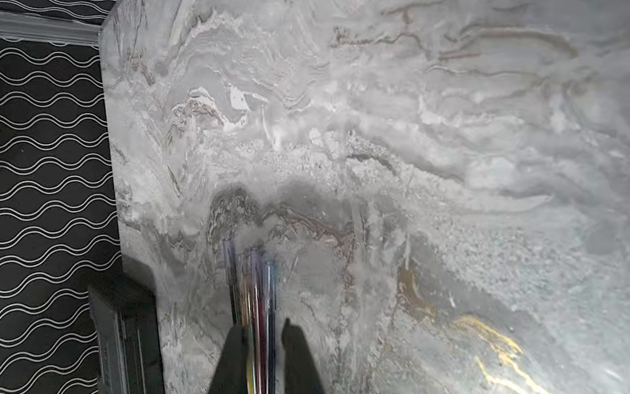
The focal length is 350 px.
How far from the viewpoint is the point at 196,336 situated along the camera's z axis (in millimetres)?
468

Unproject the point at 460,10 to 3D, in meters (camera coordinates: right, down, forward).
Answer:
(0.078, -0.095, 0.188)

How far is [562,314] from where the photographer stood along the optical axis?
18.6 cm

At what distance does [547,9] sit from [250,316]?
0.325m

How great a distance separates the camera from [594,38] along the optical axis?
157 millimetres

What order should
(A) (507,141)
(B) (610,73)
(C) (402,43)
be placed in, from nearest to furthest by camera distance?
1. (B) (610,73)
2. (A) (507,141)
3. (C) (402,43)

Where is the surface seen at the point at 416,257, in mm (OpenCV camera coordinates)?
(62, 33, 231)

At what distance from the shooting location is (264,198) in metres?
0.329

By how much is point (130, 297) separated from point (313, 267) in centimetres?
40.2

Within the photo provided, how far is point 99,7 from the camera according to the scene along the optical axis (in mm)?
592

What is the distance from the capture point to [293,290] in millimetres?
318

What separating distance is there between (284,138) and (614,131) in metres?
0.207

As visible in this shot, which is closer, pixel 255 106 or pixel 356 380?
pixel 356 380

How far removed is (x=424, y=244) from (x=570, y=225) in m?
0.072

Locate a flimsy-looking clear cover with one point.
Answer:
(256, 289)

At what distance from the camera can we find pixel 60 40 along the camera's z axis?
0.632 meters

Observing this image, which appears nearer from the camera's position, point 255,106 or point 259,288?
point 255,106

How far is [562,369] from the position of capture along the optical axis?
19.0 cm
